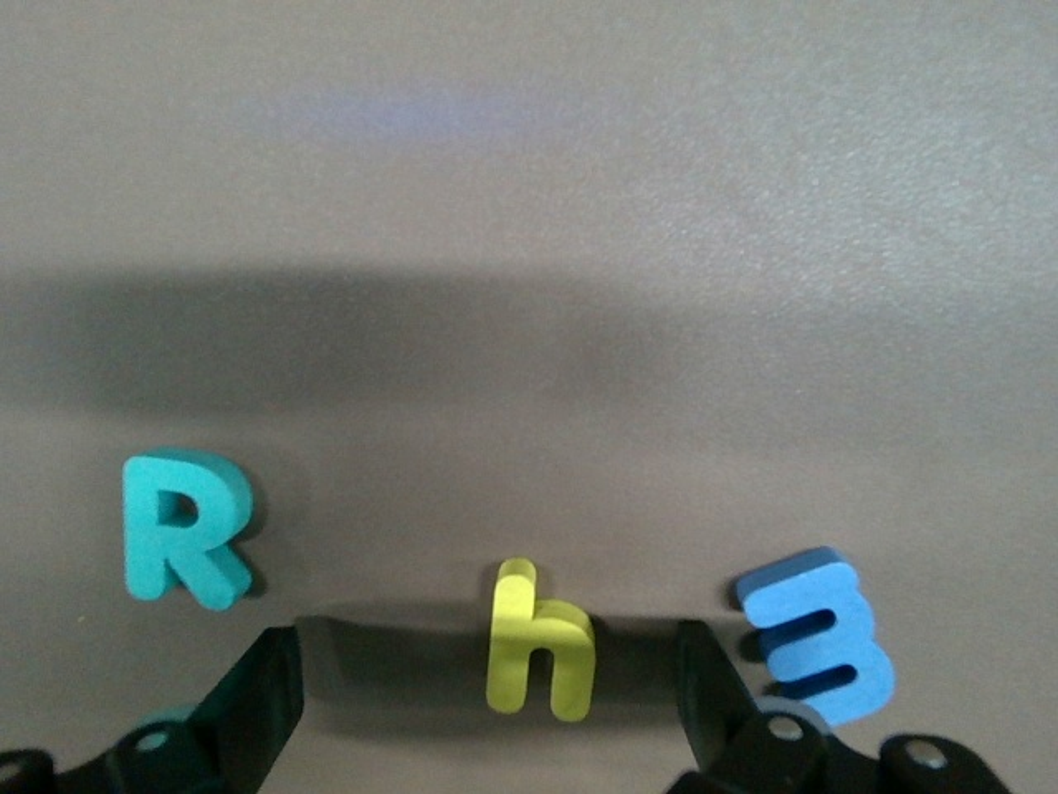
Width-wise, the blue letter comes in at 2.4 cm.
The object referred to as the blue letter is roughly 3.8 cm long.
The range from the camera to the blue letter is 13.3 cm.
